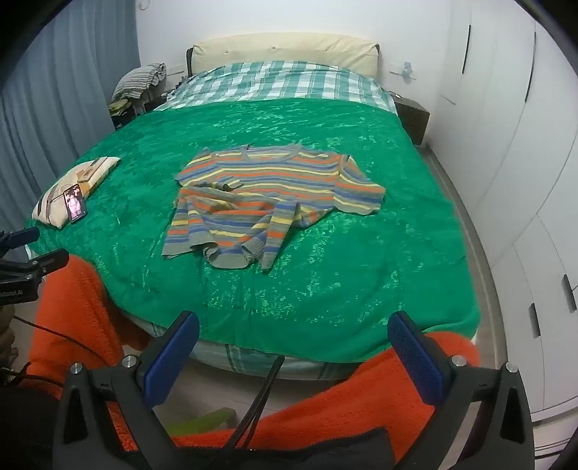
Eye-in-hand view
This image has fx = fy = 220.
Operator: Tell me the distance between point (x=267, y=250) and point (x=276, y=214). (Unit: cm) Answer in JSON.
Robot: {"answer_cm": 7.8}
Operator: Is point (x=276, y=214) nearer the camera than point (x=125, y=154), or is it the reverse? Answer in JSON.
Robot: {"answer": "point (x=276, y=214)"}
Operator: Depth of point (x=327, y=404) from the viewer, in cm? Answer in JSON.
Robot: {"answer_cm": 22.5}
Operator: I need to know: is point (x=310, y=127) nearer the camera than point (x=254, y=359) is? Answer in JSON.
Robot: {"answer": false}
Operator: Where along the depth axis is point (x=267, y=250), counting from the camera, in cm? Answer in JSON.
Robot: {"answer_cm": 37.9}
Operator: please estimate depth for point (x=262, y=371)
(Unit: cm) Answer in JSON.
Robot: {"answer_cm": 39.2}
